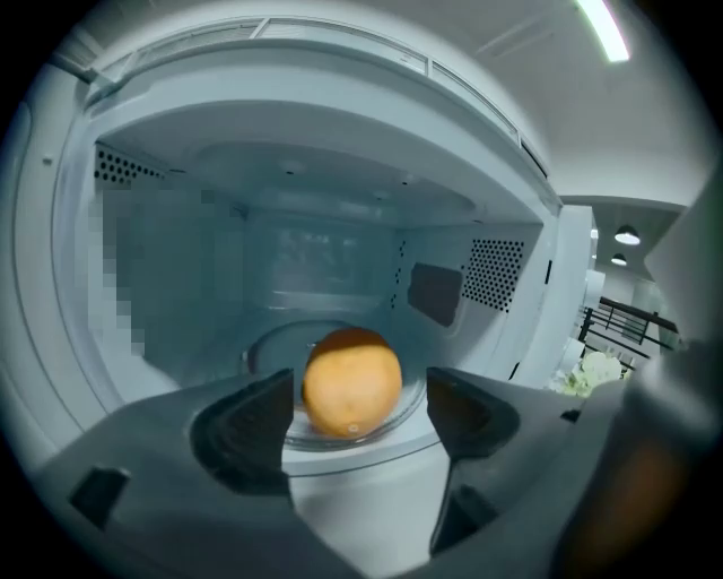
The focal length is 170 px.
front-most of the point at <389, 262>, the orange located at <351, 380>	the orange located at <351, 380>
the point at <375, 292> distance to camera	0.358 m
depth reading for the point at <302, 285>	0.312 m
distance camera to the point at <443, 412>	0.065 m
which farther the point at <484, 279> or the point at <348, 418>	the point at <484, 279>
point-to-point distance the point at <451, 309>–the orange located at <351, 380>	0.154 m
